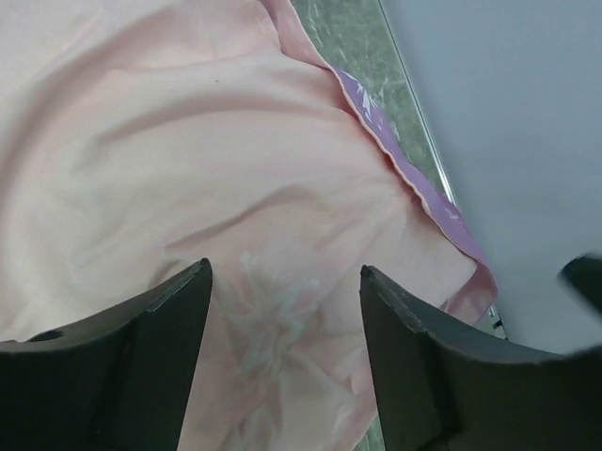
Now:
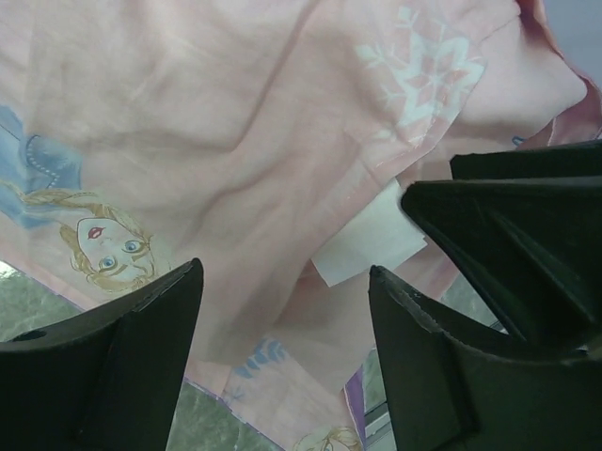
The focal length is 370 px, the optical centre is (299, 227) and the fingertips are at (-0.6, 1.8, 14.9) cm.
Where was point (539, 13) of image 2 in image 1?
[425, 207]
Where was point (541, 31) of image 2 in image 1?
[430, 219]
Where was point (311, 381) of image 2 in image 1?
out of view
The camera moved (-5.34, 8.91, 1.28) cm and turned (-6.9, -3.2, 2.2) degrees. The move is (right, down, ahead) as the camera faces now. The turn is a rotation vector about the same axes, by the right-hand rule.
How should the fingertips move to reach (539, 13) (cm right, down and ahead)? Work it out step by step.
Same point in image 1: (425, 207)
Lens distortion: small
With the camera's turn undone = (425, 207) rotated by (6.9, 3.2, -2.2) degrees = (449, 155)
Parallax in y = 155 - 13 = 142 px
Pixels from centre = 155 - 227 = -72 px
Depth = (focal length * move down - pixels from centre * move ahead) / parallax = (370 * 8.91 - (-72) * 1.28) / 142 = (3296.7 - (-92.16)) / 142 = 3388.86 / 142 = 23.9 cm
Right of the camera ≈ 15.7 cm
Down from the camera ≈ -14.1 cm
Offset = (right, down, depth) - fingertips = (15.7, -14.1, 23.9) - (-0.6, 1.8, 14.9) = (16.3, -15.9, 9.0) cm
If I closed now, would that point be between the fingertips? no
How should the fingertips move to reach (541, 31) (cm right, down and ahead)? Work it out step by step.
Same point in image 1: (430, 219)
Lens distortion: small
With the camera's turn undone = (430, 219) rotated by (6.9, 3.2, -2.2) degrees = (454, 168)
Parallax in y = 168 - 31 = 137 px
Pixels from centre = 168 - 227 = -59 px
Depth = (focal length * move down - pixels from centre * move ahead) / parallax = (370 * 8.91 - (-59) * 1.28) / 137 = (3296.7 - (-75.52)) / 137 = 3372.22 / 137 = 24.6 cm
Right of the camera ≈ 16.3 cm
Down from the camera ≈ -13.2 cm
Offset = (right, down, depth) - fingertips = (16.3, -13.2, 24.6) - (-0.6, 1.8, 14.9) = (16.9, -15.0, 9.7) cm
If I closed now, would that point be between the fingertips? no
